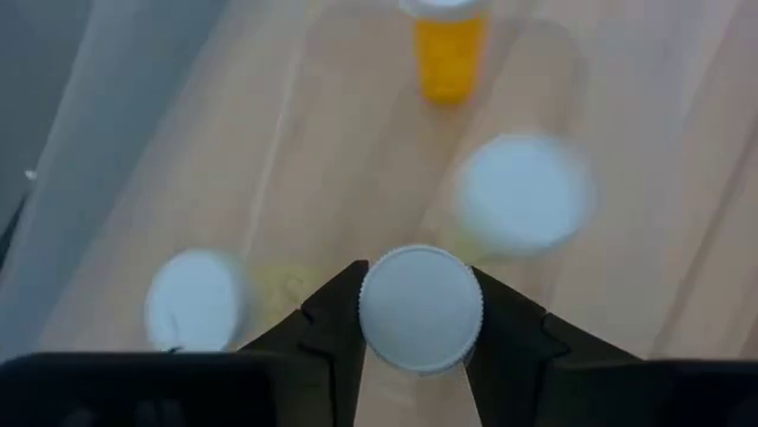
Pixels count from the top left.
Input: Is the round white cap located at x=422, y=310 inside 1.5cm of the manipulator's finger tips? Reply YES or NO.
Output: NO
